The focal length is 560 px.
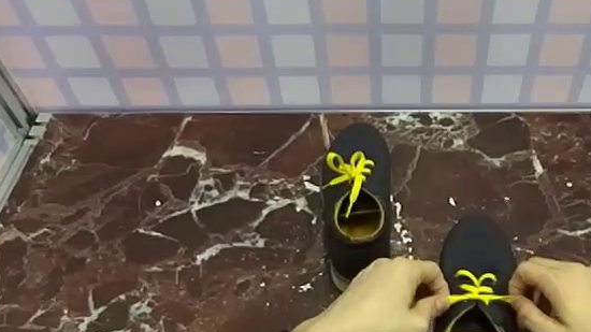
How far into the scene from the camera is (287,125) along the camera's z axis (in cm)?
87.0

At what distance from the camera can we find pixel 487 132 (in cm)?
81.0

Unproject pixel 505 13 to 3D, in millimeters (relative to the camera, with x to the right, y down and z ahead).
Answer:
(290, -212, 770)

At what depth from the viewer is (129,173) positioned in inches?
32.78

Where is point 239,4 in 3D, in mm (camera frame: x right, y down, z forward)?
(-69, -213, 816)

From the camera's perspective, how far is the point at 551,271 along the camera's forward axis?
1.638ft

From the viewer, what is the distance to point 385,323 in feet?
1.545

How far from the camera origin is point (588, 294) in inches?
18.38

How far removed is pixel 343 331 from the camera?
1.531 ft

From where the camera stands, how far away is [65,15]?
0.857 meters

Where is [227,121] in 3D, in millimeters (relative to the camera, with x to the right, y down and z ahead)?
(-97, -64, 892)

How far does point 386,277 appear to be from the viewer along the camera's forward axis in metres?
0.505
